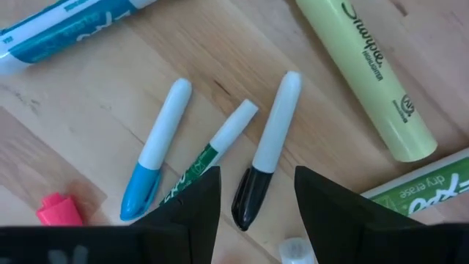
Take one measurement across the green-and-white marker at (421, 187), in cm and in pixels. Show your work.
Actual span ≈ 1.6 cm
Opposite edges: (415, 171), (429, 205)
Apparent span = √((429 − 415)² + (205 − 171)²) = 37 px
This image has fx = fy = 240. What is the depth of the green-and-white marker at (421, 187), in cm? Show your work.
Depth = focal length × actual span ÷ apparent span = 240 × 1.6 ÷ 37 = 10.4 cm
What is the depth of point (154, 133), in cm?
12.5
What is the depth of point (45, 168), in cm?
14.5
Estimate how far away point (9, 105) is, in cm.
13.7
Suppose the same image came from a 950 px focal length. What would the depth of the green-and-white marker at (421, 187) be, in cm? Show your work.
Depth = focal length × actual span ÷ apparent span = 950 × 1.6 ÷ 37 = 41.1 cm
